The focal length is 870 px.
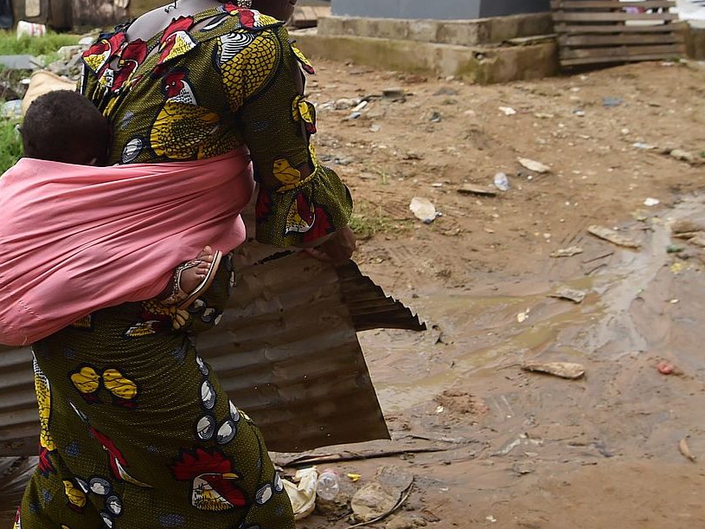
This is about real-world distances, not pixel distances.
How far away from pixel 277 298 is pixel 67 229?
2.43ft

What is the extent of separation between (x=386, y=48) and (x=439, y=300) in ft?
14.8

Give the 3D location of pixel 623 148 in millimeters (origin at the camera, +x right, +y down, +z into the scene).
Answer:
(1821, -808, 6452)

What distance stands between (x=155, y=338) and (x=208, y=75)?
17.7 inches

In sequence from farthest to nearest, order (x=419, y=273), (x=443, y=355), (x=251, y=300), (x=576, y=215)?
(x=576, y=215), (x=419, y=273), (x=443, y=355), (x=251, y=300)

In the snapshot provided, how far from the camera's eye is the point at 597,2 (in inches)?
336

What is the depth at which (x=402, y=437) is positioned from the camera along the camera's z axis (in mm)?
2983

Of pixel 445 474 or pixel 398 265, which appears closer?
pixel 445 474

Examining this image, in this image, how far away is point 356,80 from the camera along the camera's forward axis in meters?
7.89

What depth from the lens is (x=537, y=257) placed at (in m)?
4.83

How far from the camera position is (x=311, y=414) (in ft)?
7.03

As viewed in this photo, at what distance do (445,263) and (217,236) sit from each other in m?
3.20

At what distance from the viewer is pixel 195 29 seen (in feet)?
4.55

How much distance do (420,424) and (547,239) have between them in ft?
7.34

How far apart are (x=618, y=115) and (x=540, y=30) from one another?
1.60 meters

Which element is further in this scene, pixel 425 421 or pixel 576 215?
pixel 576 215

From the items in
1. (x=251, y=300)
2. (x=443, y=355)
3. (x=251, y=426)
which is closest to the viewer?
(x=251, y=426)

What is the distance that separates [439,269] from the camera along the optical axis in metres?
4.57

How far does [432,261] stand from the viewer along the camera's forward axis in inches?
182

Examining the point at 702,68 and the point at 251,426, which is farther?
the point at 702,68

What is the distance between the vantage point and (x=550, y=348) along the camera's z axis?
377 centimetres

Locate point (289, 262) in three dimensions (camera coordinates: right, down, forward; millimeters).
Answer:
(-152, -4, 2024)

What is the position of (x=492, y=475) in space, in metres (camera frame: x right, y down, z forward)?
(0.40, 0.63, 2.76)
